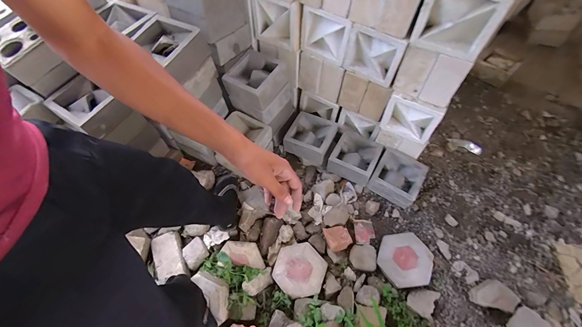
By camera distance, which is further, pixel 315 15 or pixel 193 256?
pixel 193 256

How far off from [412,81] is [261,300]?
100.3 cm

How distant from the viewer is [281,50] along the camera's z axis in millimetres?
1162

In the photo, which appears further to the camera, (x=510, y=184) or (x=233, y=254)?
(x=510, y=184)

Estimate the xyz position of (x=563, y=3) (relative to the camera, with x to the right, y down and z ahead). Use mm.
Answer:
(1736, -1022, 1717)

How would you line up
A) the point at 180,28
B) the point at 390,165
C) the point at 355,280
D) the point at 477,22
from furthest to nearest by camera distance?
1. the point at 390,165
2. the point at 355,280
3. the point at 180,28
4. the point at 477,22

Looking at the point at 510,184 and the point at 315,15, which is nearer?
the point at 315,15

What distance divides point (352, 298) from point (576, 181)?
129.0 cm

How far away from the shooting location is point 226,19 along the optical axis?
3.319ft

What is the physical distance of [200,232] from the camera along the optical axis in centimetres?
115.0

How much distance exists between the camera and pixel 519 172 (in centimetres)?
134.2

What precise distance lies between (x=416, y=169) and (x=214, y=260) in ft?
3.170

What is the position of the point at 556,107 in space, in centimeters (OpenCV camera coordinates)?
(155.5, -32.8, 158.0)

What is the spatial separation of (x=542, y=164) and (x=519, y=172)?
14.9 cm

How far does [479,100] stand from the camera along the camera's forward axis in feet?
5.196

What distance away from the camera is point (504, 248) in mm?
1152

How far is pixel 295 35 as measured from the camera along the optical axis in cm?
108.3

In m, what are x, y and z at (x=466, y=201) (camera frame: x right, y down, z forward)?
(0.815, 0.179, 1.251)

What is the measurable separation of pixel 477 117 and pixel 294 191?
1.496 metres

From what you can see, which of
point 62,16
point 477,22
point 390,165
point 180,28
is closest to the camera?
point 62,16

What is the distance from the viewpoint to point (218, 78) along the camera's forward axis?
111.1cm

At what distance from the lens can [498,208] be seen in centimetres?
125.0

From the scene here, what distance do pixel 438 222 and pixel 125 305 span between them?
1.186m
